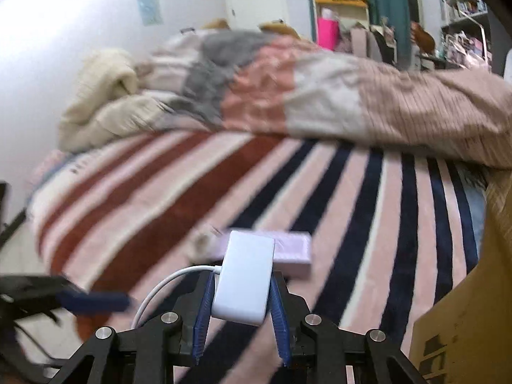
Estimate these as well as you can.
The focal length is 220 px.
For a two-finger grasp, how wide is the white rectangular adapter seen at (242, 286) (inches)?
1.0in
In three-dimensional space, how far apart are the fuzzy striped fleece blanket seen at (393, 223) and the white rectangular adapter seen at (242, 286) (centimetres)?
25.4cm
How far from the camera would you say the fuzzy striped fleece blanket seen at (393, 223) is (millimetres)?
247mm
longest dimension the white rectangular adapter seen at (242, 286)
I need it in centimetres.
4.8cm
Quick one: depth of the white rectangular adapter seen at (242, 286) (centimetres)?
10.9cm
